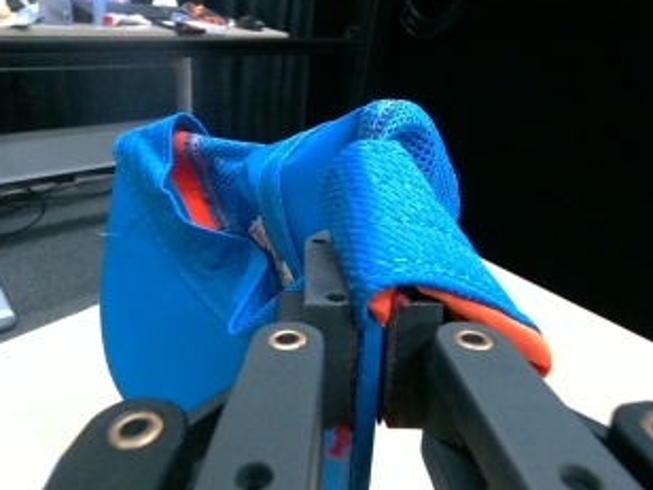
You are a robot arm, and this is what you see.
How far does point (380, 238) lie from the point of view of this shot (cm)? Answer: ~8.5cm
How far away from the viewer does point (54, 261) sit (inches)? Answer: ~57.4in
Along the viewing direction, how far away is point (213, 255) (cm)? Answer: ~16.4cm
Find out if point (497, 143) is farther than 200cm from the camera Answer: No
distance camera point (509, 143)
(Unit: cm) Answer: ~95.5cm
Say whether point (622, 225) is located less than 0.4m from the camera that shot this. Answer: No
